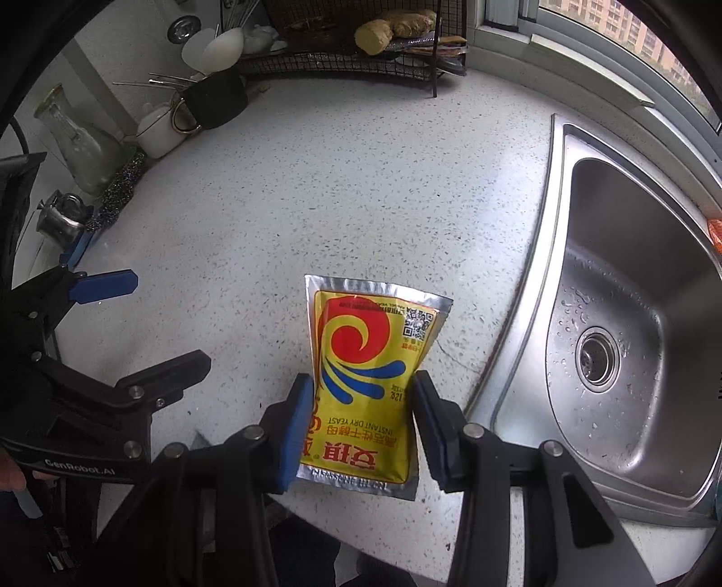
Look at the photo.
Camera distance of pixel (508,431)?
Approx. 0.151 meters
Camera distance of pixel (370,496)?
Approx. 0.154 meters
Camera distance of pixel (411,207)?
Approx. 0.217 meters
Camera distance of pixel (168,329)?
Approx. 0.211 meters
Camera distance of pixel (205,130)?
Approx. 0.307 meters
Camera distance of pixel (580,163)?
Approx. 0.234 meters
